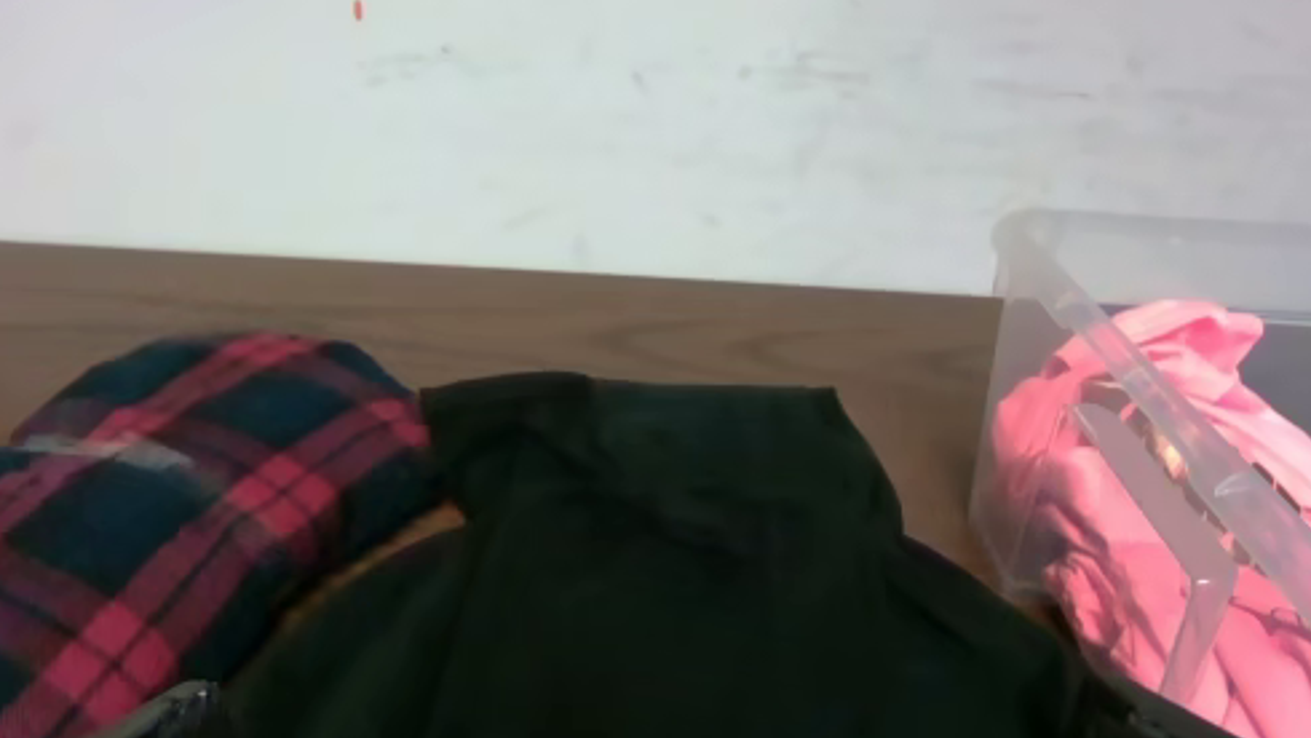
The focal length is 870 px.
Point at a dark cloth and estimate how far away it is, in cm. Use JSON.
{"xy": [662, 691], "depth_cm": 25.6}
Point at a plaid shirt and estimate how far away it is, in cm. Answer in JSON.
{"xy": [44, 576], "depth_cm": 24.9}
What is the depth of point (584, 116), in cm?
54.1
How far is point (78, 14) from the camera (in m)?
0.526
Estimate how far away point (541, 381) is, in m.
0.409
